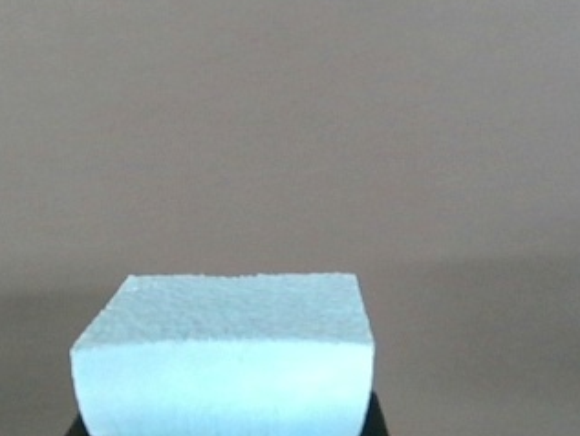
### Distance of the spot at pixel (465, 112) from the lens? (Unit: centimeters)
36.8 cm

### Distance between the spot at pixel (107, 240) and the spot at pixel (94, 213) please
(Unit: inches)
0.6 in

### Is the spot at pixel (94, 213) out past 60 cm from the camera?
nope

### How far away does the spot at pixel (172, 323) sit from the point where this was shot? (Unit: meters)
0.146 m

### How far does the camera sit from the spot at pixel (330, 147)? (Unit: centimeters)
36.9 cm

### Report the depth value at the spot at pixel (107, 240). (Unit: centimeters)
37.3 cm

